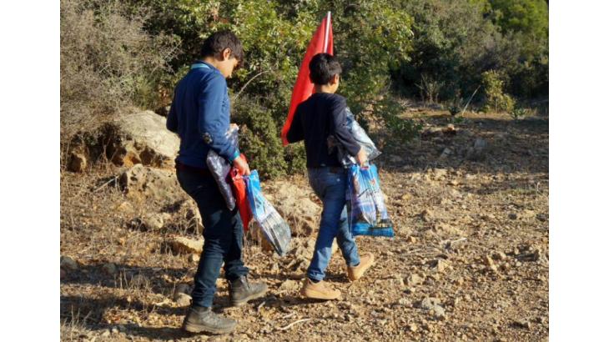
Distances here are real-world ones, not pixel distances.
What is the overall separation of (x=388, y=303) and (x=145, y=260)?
1972 mm

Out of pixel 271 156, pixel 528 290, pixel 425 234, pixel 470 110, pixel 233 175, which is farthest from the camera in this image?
pixel 470 110

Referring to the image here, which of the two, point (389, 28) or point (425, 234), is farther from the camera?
point (389, 28)

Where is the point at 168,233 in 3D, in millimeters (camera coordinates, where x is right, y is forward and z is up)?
(-1193, 5508, -554)

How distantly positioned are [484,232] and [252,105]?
11.1ft

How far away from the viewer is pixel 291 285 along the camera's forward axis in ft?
14.4

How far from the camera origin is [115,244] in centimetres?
531

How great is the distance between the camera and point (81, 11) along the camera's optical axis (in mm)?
7332

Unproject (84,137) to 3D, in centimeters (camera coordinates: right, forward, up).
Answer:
(-260, 742, 40)

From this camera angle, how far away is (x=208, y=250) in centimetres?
353

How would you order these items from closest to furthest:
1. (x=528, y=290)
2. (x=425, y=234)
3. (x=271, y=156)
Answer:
(x=528, y=290)
(x=425, y=234)
(x=271, y=156)

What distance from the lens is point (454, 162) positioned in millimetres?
8859

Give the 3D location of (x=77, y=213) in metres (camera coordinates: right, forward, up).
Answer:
(-2.24, 6.18, -0.42)

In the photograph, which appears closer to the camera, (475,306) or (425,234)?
(475,306)

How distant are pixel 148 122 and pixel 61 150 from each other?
3.42 feet

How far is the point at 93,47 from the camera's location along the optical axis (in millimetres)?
7117

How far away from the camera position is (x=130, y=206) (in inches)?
248

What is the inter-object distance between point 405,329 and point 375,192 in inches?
34.5

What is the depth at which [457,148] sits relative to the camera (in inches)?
379

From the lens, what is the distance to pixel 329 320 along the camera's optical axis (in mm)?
3869

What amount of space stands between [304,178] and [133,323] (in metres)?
4.20

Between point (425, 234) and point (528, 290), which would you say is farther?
point (425, 234)

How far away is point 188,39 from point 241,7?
3.49ft
